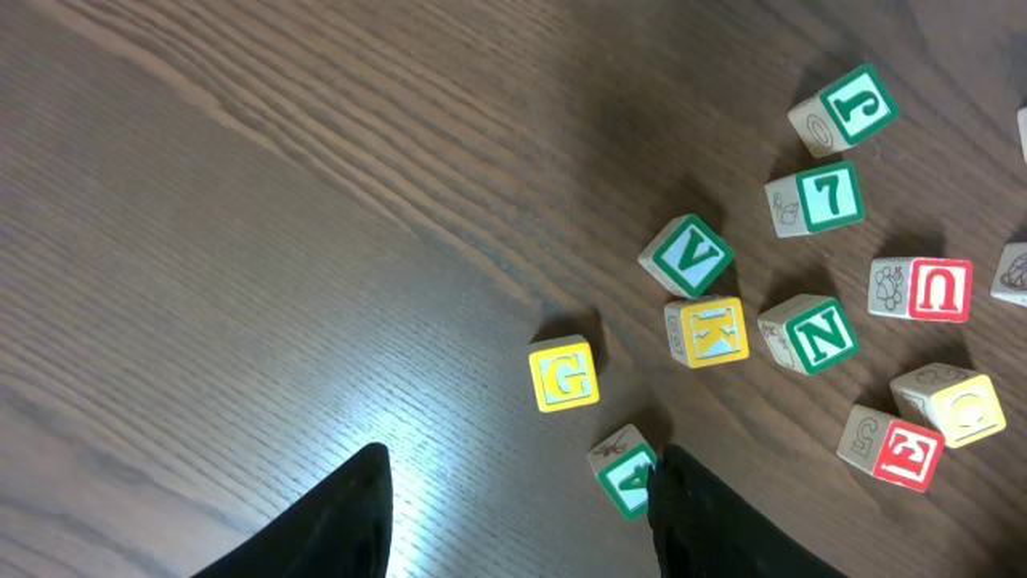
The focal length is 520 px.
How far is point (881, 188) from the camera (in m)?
0.279
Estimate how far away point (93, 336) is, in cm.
28.2
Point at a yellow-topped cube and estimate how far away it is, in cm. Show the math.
Position in the image: (562, 362)
Edge pixels: (556, 338), (570, 406)
Apparent span = √((570 - 556)² + (406 - 338)²) = 69 px
True span ≈ 3.3 cm
Distance from the camera = focal length × true span / apparent span = 520 × 3.3 / 69 = 24.9 cm
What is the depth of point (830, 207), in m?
0.250
